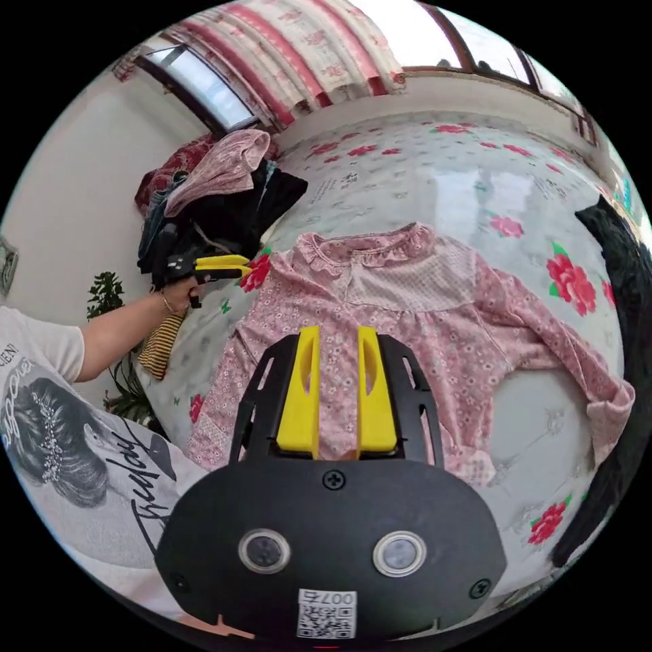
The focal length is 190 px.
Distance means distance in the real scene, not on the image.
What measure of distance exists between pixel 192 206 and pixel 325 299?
48.5 cm

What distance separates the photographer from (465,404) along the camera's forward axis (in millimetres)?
191

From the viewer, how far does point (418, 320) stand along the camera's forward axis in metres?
0.256

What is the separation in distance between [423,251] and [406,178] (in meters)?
0.348

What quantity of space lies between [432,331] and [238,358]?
373 millimetres

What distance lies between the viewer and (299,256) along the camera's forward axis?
40.6cm

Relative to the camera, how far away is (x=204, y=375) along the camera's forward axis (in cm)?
43.9

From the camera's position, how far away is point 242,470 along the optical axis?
45mm

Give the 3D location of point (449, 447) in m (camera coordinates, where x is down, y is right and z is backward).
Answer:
(0.139, 0.151, -0.179)

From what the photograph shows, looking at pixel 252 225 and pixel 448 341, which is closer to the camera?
pixel 448 341

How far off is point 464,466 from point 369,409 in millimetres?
224

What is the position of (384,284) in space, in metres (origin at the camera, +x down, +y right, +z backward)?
(-0.085, 0.100, -0.313)

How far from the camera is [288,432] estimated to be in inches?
2.46

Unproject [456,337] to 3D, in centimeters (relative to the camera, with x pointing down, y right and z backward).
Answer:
(0.6, 17.9, -22.7)

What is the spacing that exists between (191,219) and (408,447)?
706 mm

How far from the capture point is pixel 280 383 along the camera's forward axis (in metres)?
0.080

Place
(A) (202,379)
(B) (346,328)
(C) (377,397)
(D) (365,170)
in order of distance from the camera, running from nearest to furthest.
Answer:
(C) (377,397), (B) (346,328), (A) (202,379), (D) (365,170)

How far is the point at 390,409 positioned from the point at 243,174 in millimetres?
544

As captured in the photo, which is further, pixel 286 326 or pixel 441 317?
pixel 286 326

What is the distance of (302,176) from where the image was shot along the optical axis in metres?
0.731

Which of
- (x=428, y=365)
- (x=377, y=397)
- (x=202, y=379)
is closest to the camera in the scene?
(x=377, y=397)

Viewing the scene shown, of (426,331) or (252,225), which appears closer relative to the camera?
(426,331)

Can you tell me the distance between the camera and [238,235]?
48.6cm
